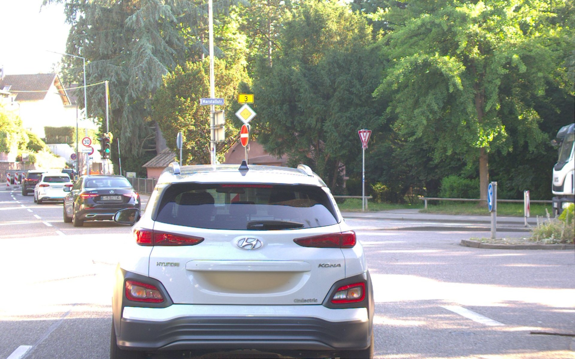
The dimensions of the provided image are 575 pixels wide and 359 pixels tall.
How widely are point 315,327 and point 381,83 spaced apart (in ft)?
112

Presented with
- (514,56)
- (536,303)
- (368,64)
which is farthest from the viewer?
(368,64)

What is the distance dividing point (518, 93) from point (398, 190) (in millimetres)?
28831

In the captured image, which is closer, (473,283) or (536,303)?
(536,303)

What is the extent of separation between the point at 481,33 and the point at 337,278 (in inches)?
1283

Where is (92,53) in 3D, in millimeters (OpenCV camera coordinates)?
(-12680, -7972, 67249)

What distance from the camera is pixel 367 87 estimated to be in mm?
39935

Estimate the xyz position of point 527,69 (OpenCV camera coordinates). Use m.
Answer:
(9.42, -4.12, 39.94)

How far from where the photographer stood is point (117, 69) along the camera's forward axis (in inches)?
2632

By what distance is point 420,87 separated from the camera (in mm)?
38703

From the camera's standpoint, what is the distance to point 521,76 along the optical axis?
3970 cm

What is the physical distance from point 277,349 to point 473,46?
31.3 metres

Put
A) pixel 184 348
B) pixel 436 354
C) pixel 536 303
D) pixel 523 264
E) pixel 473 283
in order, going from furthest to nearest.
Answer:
pixel 523 264 → pixel 473 283 → pixel 536 303 → pixel 436 354 → pixel 184 348

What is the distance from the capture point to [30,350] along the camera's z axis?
850 centimetres

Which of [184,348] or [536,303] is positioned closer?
[184,348]

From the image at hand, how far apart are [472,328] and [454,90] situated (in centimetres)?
2880

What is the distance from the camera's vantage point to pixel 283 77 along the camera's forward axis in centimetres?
4159

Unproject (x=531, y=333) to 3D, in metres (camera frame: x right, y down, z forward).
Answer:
(2.40, 1.53, 10.04)

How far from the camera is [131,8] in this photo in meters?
71.8

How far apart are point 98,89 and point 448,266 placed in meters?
50.6

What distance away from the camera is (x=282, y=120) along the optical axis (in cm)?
4219

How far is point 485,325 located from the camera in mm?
10528

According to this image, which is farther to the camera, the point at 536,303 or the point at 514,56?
the point at 514,56
